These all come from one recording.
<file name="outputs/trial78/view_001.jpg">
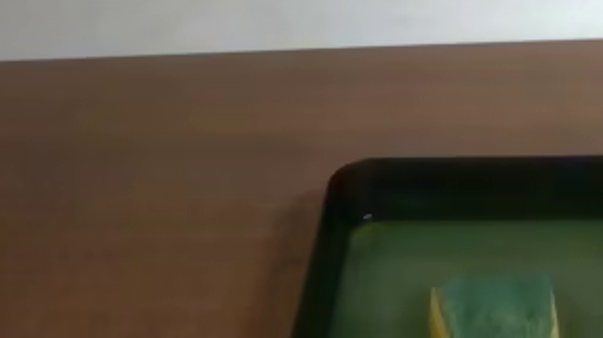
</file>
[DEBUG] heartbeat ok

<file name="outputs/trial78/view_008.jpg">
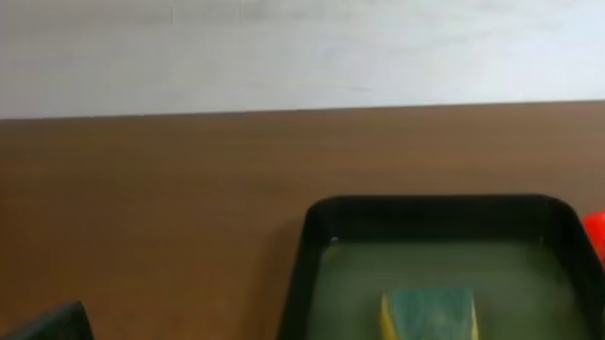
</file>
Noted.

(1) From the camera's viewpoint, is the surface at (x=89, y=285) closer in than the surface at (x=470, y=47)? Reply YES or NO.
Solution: YES
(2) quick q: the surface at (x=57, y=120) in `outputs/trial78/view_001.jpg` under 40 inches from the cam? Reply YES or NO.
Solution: YES
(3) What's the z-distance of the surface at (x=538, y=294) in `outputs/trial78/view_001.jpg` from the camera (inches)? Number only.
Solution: 11.4
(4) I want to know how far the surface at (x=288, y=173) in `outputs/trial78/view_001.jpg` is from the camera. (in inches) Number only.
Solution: 18.0
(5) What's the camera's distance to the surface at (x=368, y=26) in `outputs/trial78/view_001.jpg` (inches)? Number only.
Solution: 24.5
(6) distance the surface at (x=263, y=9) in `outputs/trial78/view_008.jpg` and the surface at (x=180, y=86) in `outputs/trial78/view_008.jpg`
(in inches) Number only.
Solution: 5.9
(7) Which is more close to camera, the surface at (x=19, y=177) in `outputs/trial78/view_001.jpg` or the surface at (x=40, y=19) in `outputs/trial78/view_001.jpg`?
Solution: surface at (x=19, y=177) in `outputs/trial78/view_001.jpg`
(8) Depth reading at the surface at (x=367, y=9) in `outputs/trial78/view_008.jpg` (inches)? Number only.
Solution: 22.9
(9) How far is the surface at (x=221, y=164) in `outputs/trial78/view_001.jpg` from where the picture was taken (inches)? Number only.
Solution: 18.9
